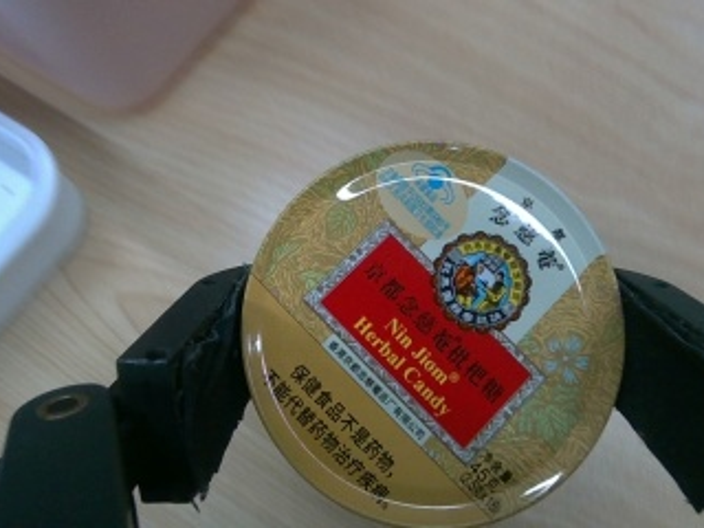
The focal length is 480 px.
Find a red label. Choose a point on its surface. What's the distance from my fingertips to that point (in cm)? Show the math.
Where the fingertips would meet: pixel (422, 291), depth ≈ 11.2 cm
Red label: pixel (447, 361), depth ≈ 7.9 cm
Ahead = object depth - fingertip depth = 7.9 - 11.2 = -3.3 cm
Right of the fingertips ≈ 0.2 cm
Down from the fingertips ≈ 1.0 cm
Total distance = sqrt(ahead^2 + right^2 + down^2) = sqrt((-3.3)^2 + 0.2^2 + 1.0^2) = 3.5 cm
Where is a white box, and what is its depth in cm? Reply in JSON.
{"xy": [1, 207], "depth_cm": 18.0}
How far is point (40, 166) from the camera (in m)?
0.17
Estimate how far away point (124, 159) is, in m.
0.19
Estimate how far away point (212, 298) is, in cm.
8.1
